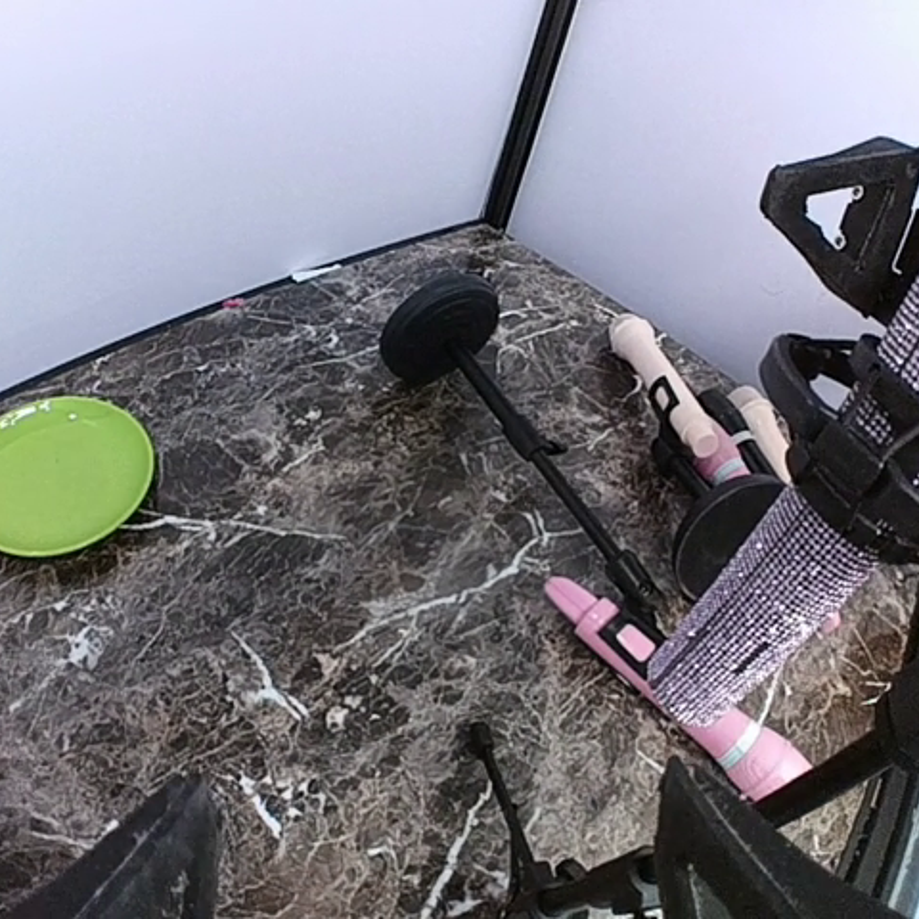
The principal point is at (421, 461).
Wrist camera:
**Find x, y, z, in centimetres, such that the pink microphone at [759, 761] is at the fingertip point plus (x, y, z) along the camera axes x right, y down, z forward.**
(20.8, 13.3, 25.3)

